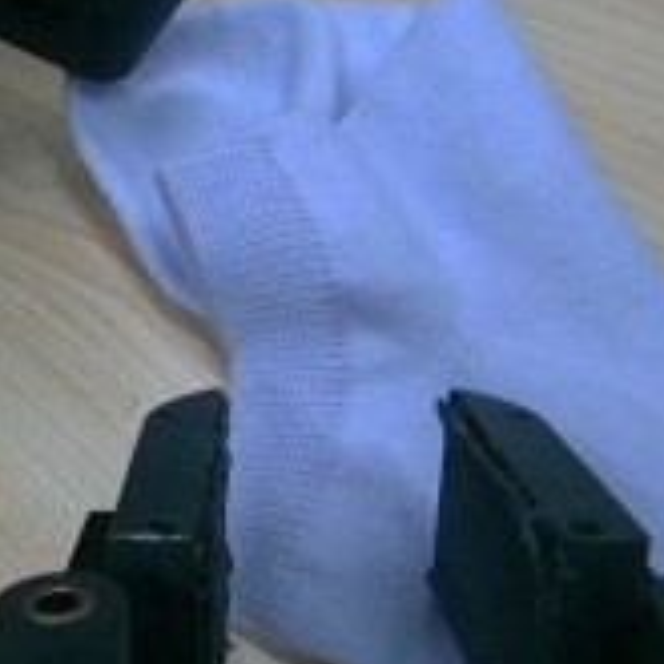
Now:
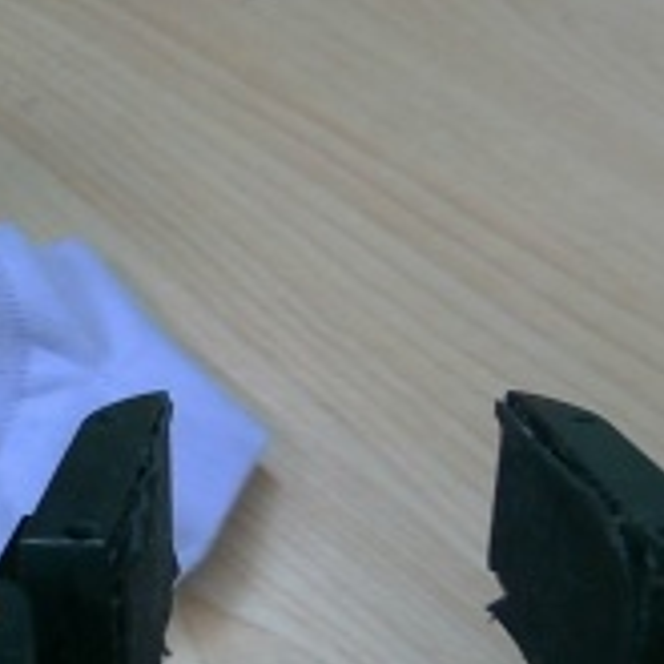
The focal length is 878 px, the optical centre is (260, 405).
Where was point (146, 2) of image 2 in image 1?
out of view
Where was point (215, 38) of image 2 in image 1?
out of view
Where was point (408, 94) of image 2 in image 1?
out of view
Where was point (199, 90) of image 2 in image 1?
out of view
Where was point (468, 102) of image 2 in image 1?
out of view
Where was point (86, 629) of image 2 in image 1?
on the gripper
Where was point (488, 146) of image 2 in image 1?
out of view
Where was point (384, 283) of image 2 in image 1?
out of view
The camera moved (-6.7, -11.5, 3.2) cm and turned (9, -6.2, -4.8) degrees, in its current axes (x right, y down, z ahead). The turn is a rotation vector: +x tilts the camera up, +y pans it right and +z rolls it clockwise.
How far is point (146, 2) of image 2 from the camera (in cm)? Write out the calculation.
Match in image 1: out of view, so can't triangulate
Depth ~ 33.8 cm
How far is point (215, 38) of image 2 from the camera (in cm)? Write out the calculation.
Match in image 1: out of view, so can't triangulate
Depth ~ 31.7 cm
